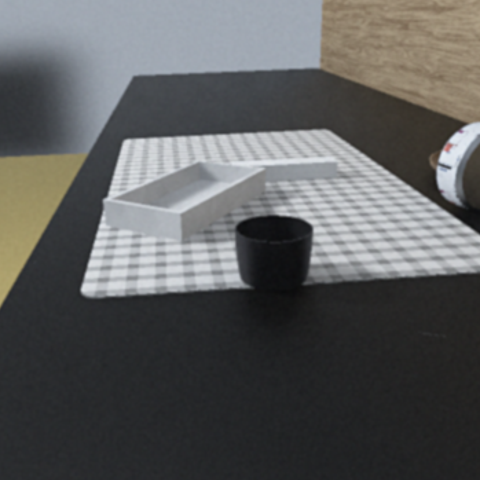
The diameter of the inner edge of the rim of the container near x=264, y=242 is 6 centimetres.
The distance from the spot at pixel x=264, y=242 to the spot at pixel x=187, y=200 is 22 centimetres.
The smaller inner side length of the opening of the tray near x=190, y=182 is 8 centimetres.
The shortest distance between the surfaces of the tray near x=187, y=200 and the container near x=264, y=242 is 8 centimetres.
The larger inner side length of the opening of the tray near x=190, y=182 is 16 centimetres.
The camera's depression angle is 22 degrees.
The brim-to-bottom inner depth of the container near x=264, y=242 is 3 centimetres.
